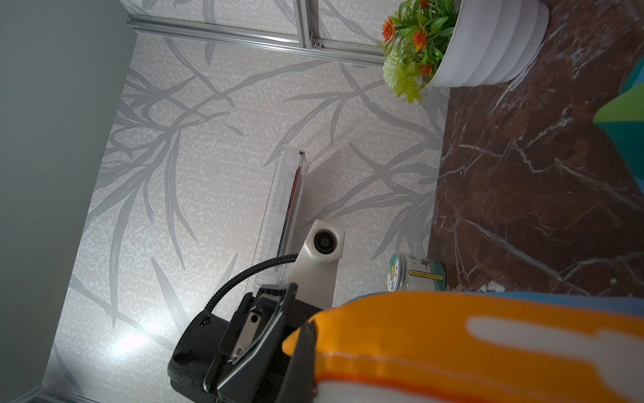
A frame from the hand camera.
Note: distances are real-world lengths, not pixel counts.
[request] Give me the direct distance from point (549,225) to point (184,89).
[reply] About 849 millimeters.
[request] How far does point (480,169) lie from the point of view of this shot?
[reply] About 377 millimeters.
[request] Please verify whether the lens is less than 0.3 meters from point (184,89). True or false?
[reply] False.
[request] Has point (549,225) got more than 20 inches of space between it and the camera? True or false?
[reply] False.
